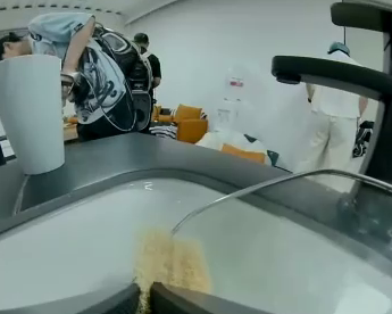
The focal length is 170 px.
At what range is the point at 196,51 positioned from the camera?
2828 mm

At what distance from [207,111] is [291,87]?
1296 millimetres

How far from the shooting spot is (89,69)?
70.1 centimetres

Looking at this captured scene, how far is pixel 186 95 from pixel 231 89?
961mm

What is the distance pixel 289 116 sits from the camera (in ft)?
7.457

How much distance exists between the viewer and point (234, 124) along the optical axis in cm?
245.7

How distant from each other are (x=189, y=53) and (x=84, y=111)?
8.691 feet

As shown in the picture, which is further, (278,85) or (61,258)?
(278,85)

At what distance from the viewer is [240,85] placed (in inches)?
92.91

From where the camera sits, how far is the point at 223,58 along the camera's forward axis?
103.03 inches

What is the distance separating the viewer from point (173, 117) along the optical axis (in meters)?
3.243

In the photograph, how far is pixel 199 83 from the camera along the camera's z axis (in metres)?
2.918

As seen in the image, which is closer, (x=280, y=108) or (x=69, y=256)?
(x=69, y=256)

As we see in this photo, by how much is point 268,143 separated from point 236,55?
1349 mm

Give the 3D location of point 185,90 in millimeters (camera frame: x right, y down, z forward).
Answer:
(-152, -1185, 3085)

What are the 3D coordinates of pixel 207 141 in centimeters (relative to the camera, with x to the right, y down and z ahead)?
(14.7, -19.7, 227.1)
